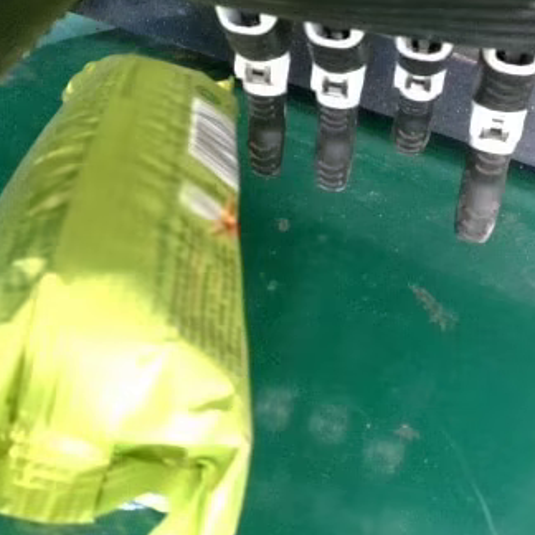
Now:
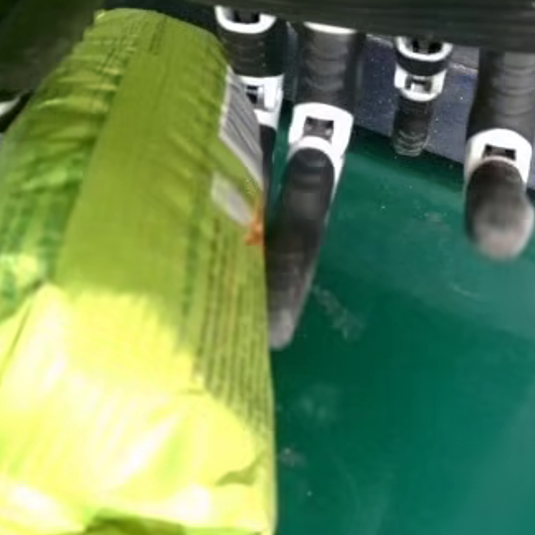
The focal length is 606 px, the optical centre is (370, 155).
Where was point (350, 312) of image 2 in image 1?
[445, 307]
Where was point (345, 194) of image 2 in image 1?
[427, 197]
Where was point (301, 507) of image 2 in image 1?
[420, 473]
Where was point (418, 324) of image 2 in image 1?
[503, 316]
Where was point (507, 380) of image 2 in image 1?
out of view
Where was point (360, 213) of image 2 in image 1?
[445, 216]
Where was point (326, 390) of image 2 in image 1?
[431, 375]
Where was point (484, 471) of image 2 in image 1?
out of view
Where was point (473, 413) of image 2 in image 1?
out of view
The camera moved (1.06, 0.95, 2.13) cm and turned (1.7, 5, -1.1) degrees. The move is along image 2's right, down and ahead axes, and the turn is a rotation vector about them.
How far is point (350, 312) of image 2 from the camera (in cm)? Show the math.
In image 1: (445, 307)
Lens distortion: small
Corrected for the turn = (445, 307) rotated by (-1.7, -5, 1.1) degrees = (389, 326)
Disparity in x = 389 − 350 = 39 px
Pixels from centre = 389 − 370 = 19 px
Depth = (focal length × move right − pixels from centre × move ahead) ÷ disparity = (606 × 1.06 − 19 × 2.13) ÷ 39 = (642.36 − 40.47) ÷ 39 = 601.89 ÷ 39 = 15.4 cm
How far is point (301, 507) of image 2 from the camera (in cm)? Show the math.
In image 1: (420, 473)
Lens distortion: too large to triangulate
Depth ≈ 9.0 cm
